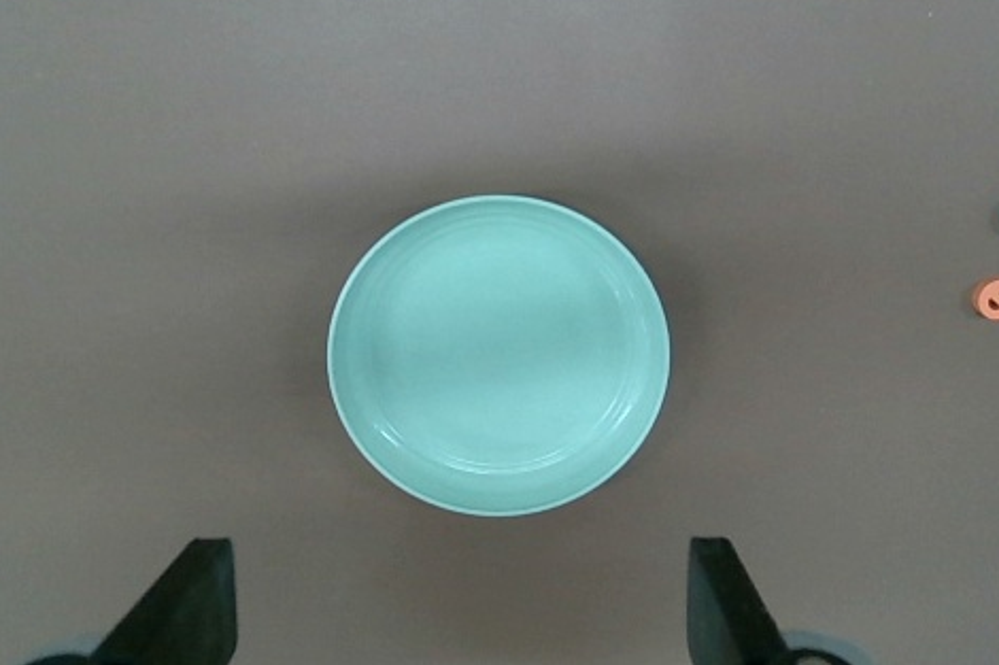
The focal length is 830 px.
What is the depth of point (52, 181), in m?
0.47
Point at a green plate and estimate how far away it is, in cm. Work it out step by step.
Pixel: (500, 334)
Edges: (328, 355), (668, 355)
Size in pixels = 668 - 328 = 340 px
Real size ≈ 19.6 cm
Depth = focal length · real size / size in pixels = 830 · 19.6 / 340 = 47.8 cm
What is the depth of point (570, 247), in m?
0.48
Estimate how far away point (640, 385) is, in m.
0.49
